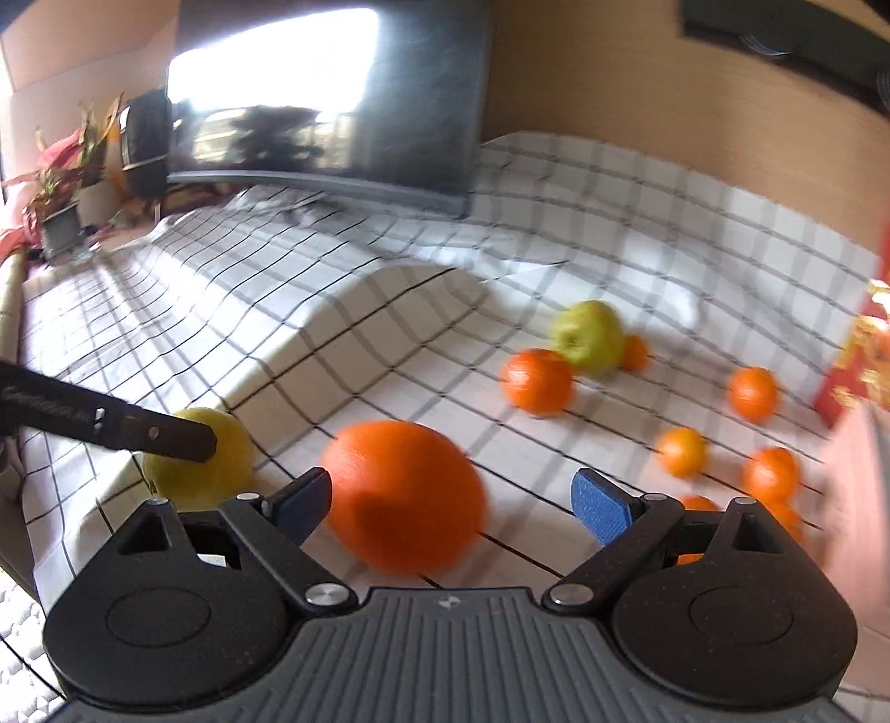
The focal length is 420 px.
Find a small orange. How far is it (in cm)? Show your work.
Pixel: (535, 377)
Opposite edges: (500, 382), (573, 382)
Apparent size = 573 - 500 = 73 px
Physical size ≈ 4.7 cm
Distance from the camera = focal length × physical size / apparent size = 420 × 4.7 / 73 = 27.0 cm
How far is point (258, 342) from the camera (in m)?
0.297
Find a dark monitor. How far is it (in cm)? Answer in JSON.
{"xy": [350, 99], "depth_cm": 35.3}
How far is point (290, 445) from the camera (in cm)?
25.0
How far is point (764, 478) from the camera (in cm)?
20.1
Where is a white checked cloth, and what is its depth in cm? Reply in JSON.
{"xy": [292, 312], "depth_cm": 31.0}
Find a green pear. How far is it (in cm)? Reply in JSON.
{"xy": [588, 332], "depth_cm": 28.2}
